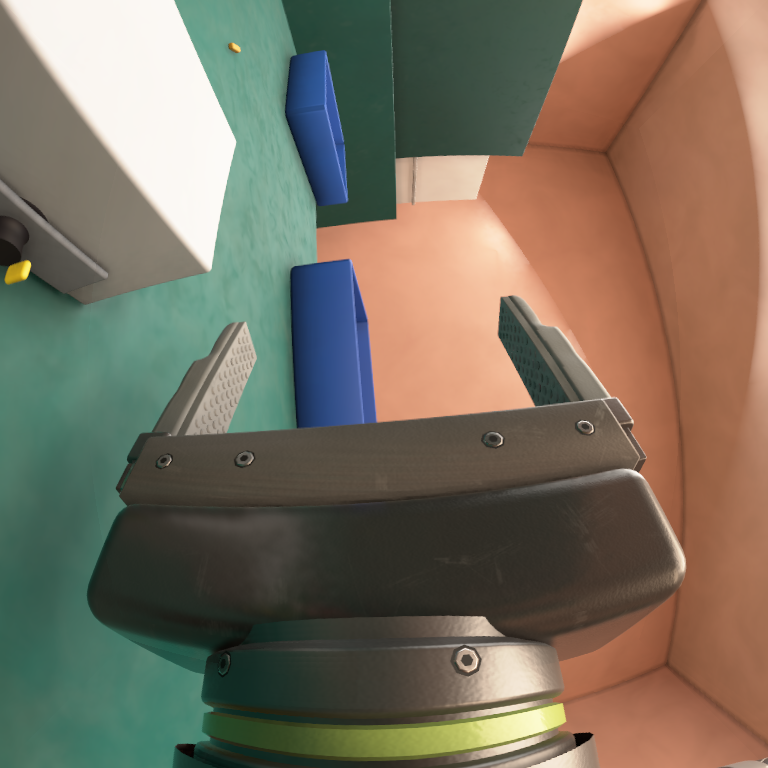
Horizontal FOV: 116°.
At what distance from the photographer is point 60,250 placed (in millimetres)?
88

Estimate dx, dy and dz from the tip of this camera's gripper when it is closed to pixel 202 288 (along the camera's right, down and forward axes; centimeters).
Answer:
(-13.0, -4.6, 8.9)

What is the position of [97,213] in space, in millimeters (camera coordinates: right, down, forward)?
(-87, -52, 83)

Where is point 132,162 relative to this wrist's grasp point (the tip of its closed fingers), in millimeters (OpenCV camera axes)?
(-63, -34, -89)

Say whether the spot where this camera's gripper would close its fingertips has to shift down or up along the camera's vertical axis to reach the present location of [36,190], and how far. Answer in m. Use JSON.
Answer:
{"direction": "up", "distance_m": 0.030}

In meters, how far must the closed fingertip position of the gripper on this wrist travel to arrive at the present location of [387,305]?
1.798

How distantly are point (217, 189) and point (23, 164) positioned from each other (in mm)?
83

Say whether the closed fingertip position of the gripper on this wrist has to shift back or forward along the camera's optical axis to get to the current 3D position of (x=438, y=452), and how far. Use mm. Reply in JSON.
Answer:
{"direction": "back", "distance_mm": 91}

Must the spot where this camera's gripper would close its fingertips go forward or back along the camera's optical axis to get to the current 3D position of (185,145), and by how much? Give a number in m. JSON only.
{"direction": "back", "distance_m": 0.061}

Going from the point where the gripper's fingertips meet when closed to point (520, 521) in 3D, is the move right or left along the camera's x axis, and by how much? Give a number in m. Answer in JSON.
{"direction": "right", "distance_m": 0.027}

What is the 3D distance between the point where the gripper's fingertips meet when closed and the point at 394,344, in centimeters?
173.9

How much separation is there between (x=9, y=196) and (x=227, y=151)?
0.328 feet

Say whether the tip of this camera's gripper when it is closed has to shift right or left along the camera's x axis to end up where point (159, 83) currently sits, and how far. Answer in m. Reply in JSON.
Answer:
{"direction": "left", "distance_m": 0.066}

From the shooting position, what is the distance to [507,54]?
0.664 meters

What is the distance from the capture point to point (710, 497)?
1455 millimetres

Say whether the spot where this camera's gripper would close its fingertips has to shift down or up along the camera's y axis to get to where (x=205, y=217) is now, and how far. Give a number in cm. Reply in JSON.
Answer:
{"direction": "up", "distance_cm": 3.7}

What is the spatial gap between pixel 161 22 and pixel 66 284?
0.103 m

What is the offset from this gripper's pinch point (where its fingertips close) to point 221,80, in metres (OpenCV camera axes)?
(-0.151, -0.265, 0.093)

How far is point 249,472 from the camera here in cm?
7.0

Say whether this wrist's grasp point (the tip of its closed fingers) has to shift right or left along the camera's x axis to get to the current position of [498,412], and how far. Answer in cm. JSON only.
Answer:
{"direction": "right", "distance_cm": 2.9}
